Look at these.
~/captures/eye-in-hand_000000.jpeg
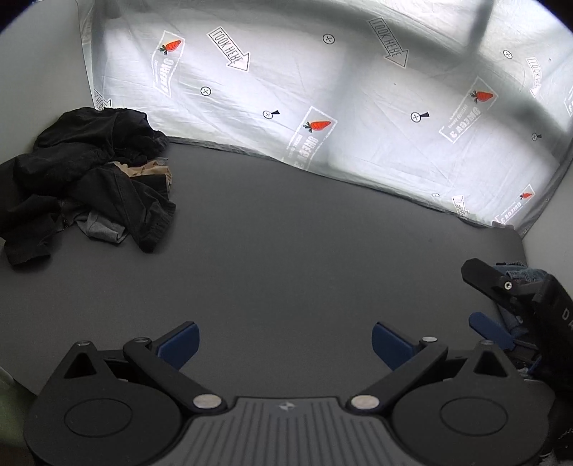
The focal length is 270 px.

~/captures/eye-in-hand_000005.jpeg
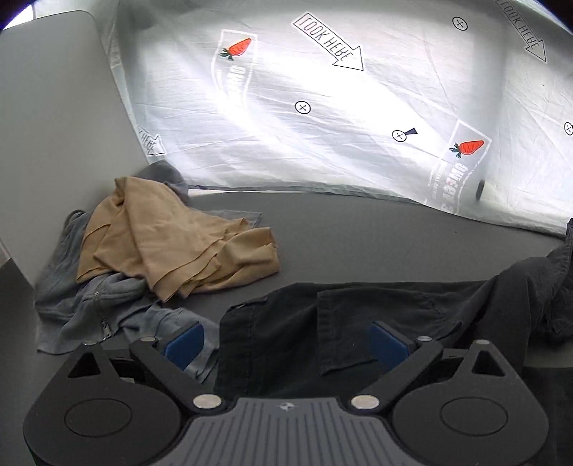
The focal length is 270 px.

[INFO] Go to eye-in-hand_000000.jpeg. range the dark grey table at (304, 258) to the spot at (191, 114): 54.6 cm
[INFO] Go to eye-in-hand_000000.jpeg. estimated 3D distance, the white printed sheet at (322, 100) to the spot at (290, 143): 16.5 cm
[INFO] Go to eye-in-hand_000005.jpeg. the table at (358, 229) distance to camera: 45.3 cm
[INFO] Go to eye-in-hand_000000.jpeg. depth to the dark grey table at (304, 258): 53.3 cm
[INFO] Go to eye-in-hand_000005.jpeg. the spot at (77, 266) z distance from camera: 33.7 cm
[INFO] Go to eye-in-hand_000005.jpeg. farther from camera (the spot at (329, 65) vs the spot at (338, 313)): the spot at (329, 65)
